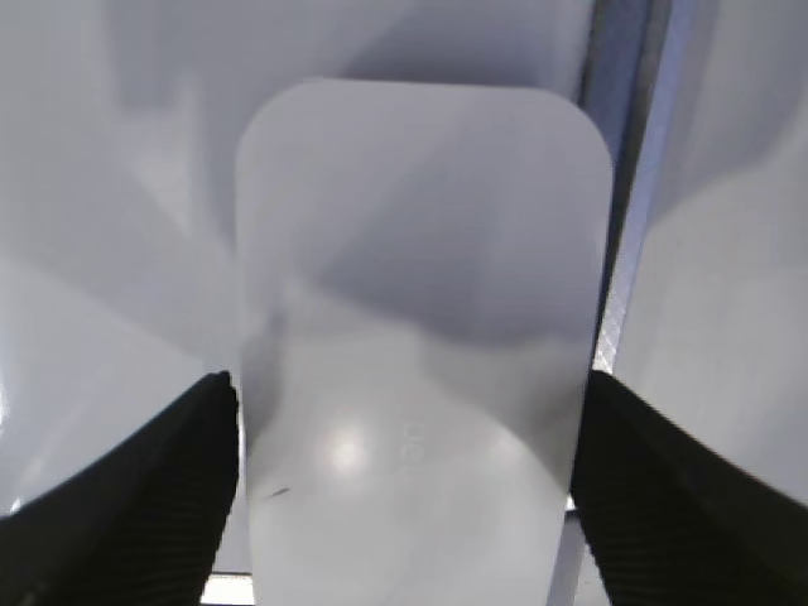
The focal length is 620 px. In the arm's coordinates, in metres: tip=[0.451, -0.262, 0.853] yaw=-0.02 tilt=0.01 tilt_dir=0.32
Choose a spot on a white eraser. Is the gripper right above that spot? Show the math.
White eraser: at (417, 289)
Going straight down, the gripper lands at: (401, 409)
Error right in the picture ≈ 0.002 m
Error up in the picture ≈ 0.029 m
Picture right, in the arm's axes = (cos(yaw), sin(yaw)) = (cos(-0.02), sin(-0.02)) = (1.000, -0.020)
Picture up, in the arm's axes = (-sin(yaw), cos(yaw)) = (0.020, 1.000)
Move = error right × picture right + error up × picture up = 0.002 × (1.000, -0.020) + 0.029 × (0.020, 1.000) = (0.003, 0.029) m
Goal = tip + move = (0.451, -0.262) + (0.003, 0.029) = (0.454, -0.233) m
Length of the move = √(0.003² + 0.029²) = 0.029 m
Lined up (within 0.02 m)? 0.029 ≥ 0.02, so no
